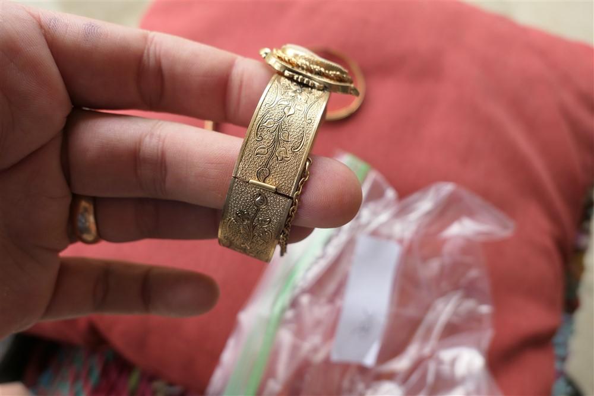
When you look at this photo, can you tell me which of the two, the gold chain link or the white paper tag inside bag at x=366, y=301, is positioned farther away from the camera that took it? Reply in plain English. Of the two, the gold chain link and the white paper tag inside bag at x=366, y=301, the farther is the white paper tag inside bag.
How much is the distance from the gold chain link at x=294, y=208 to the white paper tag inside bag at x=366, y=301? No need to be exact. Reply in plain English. The distance separating the gold chain link at x=294, y=208 and the white paper tag inside bag at x=366, y=301 is roughly 8 cm.
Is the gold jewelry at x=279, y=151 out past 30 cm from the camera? No
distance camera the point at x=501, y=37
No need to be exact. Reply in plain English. The depth of the point at x=501, y=37 is 27 cm.
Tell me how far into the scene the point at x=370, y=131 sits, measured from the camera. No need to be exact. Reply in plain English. The distance from the camera to the point at x=370, y=131 comes out to 26 cm.
